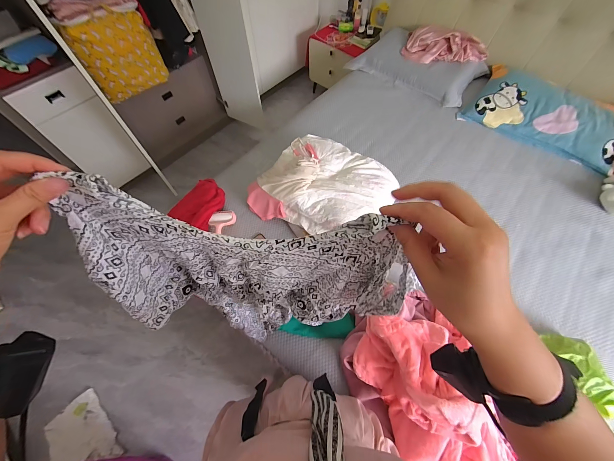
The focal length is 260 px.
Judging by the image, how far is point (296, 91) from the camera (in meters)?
2.29

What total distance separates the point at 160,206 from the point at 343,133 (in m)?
1.17

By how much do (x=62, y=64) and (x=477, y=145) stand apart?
2.02 metres

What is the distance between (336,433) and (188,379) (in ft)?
4.19

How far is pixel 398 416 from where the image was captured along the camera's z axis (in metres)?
0.70

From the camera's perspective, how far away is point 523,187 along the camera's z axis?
119.0 centimetres

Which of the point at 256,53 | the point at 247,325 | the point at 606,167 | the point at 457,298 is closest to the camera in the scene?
the point at 457,298

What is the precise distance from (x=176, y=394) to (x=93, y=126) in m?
1.43

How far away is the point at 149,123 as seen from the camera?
5.579 feet

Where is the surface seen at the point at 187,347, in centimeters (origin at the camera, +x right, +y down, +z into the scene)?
(-60.3, 58.7, 130.4)

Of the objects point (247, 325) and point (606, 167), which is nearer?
point (247, 325)

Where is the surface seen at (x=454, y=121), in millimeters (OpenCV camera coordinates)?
(787, -583, 1380)

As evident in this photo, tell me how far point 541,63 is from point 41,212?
207.4 centimetres

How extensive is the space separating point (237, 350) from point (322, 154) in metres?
1.03

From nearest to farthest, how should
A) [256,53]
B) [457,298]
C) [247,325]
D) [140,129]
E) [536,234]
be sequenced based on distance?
[457,298] < [247,325] < [536,234] < [140,129] < [256,53]

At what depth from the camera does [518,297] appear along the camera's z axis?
3.169 feet

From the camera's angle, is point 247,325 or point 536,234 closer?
point 247,325

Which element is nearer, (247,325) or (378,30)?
(247,325)

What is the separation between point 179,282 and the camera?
43.2 cm

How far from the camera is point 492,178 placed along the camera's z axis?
1262mm

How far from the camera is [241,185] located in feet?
3.83

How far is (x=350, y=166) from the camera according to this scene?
1.04m

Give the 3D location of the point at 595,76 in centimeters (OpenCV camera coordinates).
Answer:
(141.7, -75.7, 127.2)
